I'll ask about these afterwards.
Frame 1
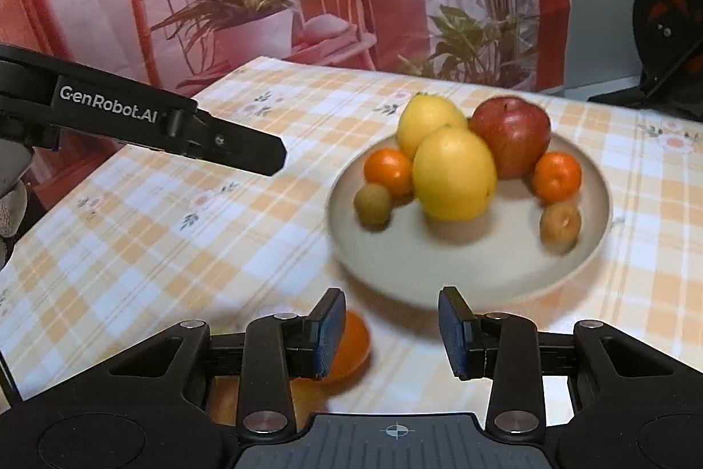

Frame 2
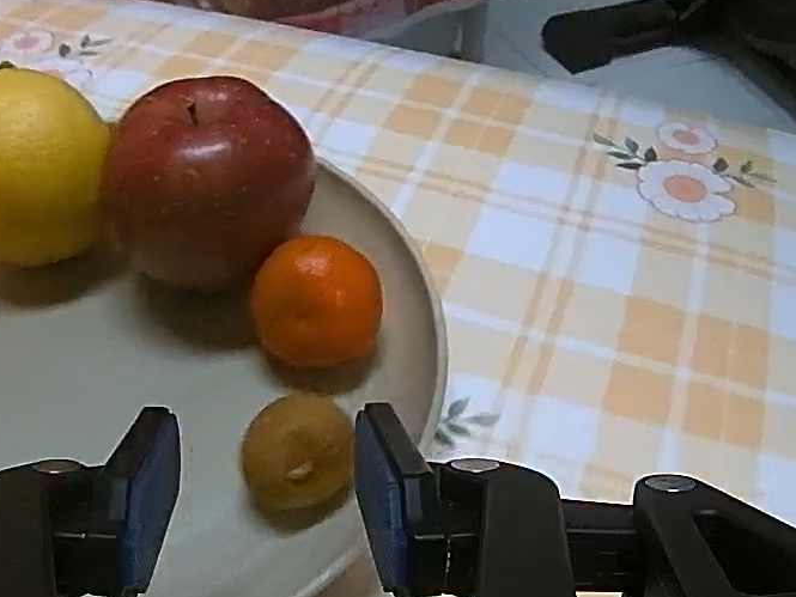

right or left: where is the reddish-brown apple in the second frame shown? left
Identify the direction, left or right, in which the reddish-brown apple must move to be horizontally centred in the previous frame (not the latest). left
